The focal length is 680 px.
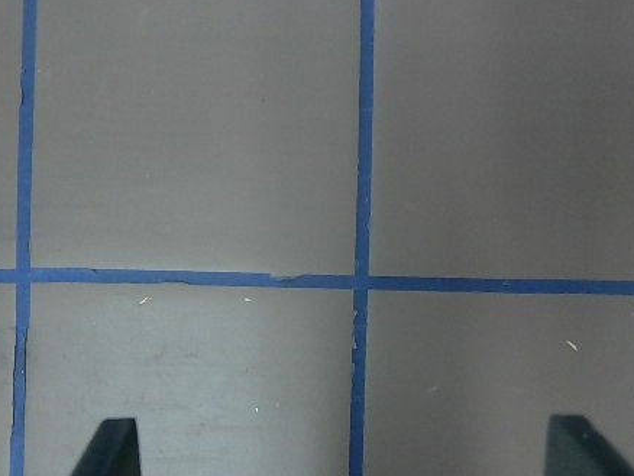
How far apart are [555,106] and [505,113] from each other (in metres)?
0.034

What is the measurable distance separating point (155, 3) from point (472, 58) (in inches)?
8.88

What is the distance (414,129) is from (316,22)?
0.334 feet

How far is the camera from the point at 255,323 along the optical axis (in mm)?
471

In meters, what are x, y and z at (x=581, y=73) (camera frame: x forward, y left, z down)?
(0.481, -0.183, -0.114)

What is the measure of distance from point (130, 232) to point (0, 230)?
0.093 meters

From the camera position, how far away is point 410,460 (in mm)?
468

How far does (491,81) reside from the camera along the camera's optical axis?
0.480 m

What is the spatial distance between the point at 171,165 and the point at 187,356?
135 millimetres

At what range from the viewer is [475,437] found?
18.49 inches

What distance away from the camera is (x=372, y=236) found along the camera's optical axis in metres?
0.475

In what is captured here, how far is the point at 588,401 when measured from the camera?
18.54 inches

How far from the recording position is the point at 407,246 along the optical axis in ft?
1.557

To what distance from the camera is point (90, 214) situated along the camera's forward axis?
47.3cm

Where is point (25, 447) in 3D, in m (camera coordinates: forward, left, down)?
(0.466, 0.207, 0.149)

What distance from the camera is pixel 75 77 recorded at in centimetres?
47.8

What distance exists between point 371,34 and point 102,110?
0.645ft

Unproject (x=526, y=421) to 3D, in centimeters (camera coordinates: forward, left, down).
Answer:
(47.0, -14.5, 12.8)
